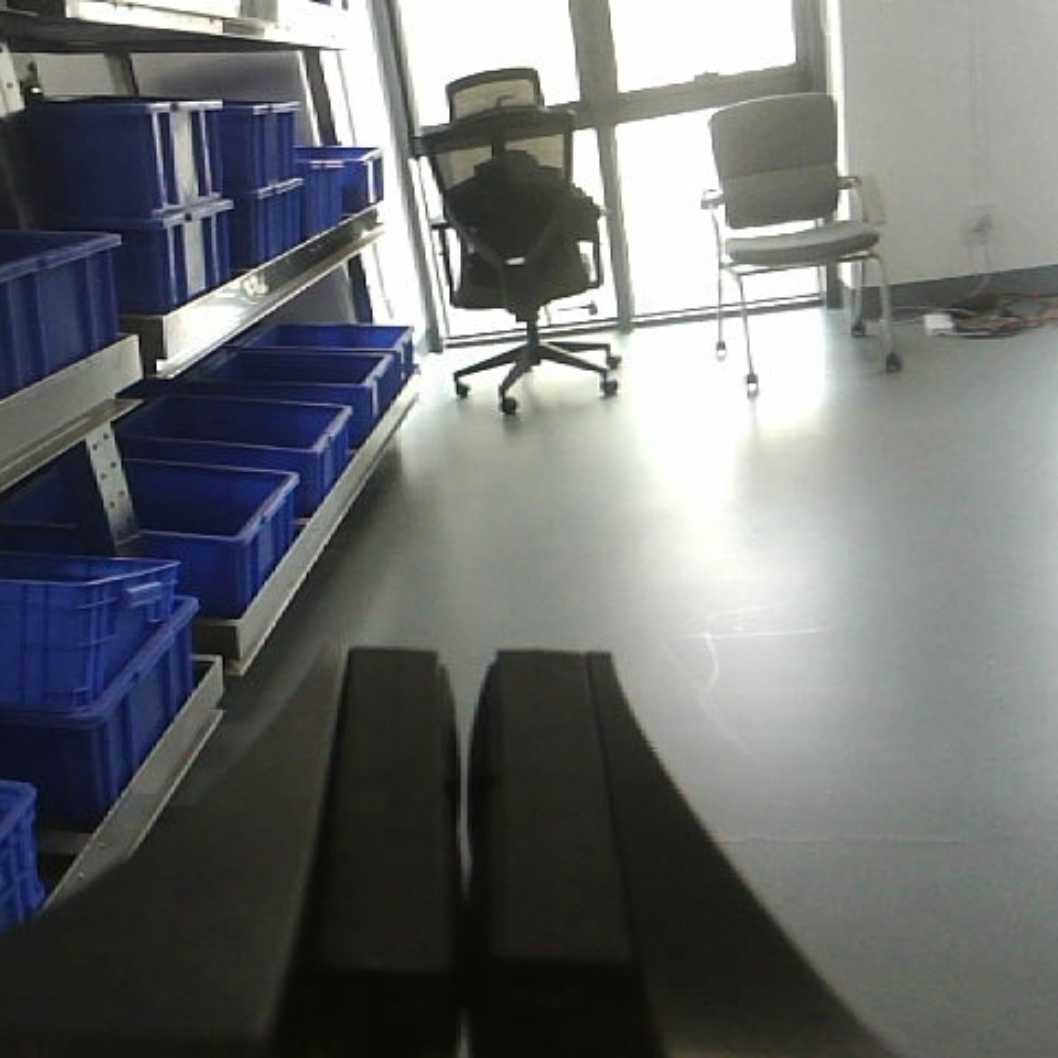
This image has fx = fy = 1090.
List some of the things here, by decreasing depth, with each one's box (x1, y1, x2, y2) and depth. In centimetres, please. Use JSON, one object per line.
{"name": "gray chair", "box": [701, 93, 902, 395], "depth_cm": 379.2}
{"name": "black office chair", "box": [423, 106, 619, 414], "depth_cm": 352.3}
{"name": "blue plastic crate", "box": [234, 322, 414, 377], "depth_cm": 325.5}
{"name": "blue plastic crate", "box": [295, 145, 384, 214], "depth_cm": 300.0}
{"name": "blue plastic crate", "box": [198, 346, 403, 417], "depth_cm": 294.8}
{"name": "blue plastic crate", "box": [298, 159, 346, 238], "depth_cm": 259.4}
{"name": "blue plastic crate", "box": [117, 395, 350, 518], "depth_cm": 256.7}
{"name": "blue plastic crate", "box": [231, 179, 304, 273], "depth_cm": 220.0}
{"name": "blue plastic crate", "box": [207, 99, 300, 196], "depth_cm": 206.9}
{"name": "blue plastic crate", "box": [71, 196, 234, 315], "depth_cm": 173.7}
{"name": "blue plastic crate", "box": [24, 97, 223, 227], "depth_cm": 164.8}

